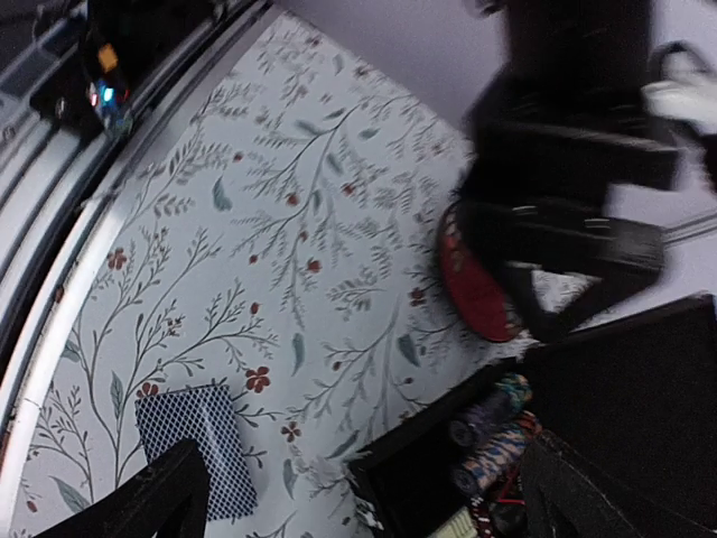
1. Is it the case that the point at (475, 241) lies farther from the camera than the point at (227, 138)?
no
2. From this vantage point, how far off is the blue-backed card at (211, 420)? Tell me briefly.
The camera is 214mm from the blue-backed card at (211, 420).
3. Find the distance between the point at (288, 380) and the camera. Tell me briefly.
Around 265mm.
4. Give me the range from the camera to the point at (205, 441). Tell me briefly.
The depth is 210mm.
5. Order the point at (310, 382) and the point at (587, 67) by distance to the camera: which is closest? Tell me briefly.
Should be the point at (587, 67).
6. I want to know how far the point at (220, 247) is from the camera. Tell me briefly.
It's roughly 263mm from the lens.
